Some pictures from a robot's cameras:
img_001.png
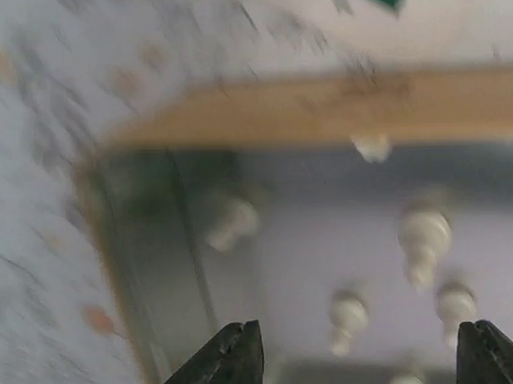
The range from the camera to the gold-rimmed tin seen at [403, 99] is fifteen centimetres.
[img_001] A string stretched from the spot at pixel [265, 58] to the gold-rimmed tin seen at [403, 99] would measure seven centimetres.
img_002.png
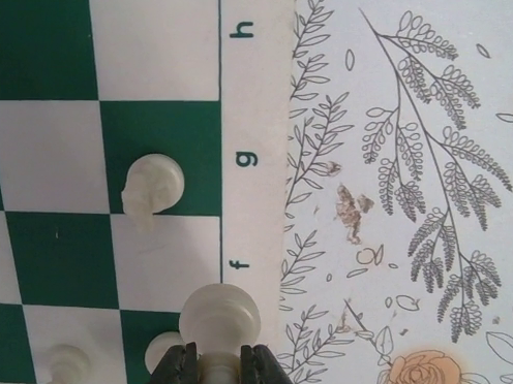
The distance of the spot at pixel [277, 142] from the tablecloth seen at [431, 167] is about five centimetres.
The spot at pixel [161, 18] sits thirteen centimetres from the camera.
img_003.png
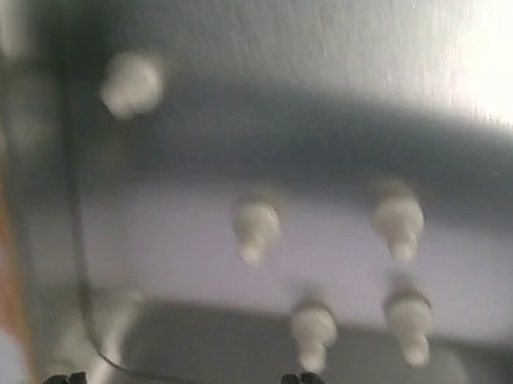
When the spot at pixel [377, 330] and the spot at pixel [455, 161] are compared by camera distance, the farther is the spot at pixel [377, 330].
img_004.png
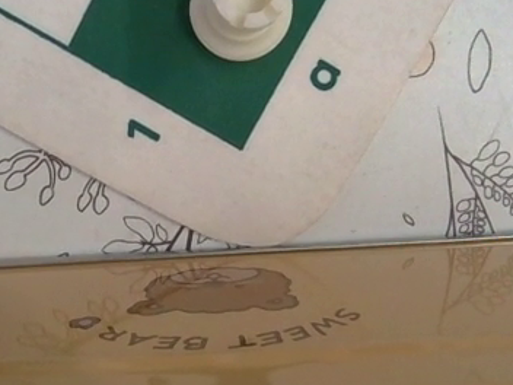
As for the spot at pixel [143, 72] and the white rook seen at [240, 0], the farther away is the spot at pixel [143, 72].
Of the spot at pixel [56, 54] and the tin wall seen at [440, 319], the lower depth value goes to the tin wall seen at [440, 319].
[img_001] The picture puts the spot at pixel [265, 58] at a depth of twenty centimetres.
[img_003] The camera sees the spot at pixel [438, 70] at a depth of eighteen centimetres.
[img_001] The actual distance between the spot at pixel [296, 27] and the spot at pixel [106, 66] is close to eight centimetres.
